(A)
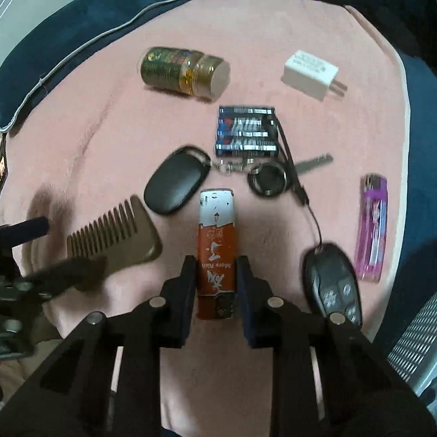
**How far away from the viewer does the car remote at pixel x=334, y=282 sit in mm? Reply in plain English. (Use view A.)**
About 101 mm.

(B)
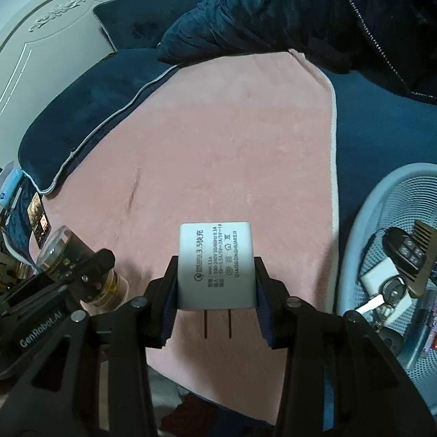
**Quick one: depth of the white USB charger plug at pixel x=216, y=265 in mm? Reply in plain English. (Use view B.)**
That's 104 mm.

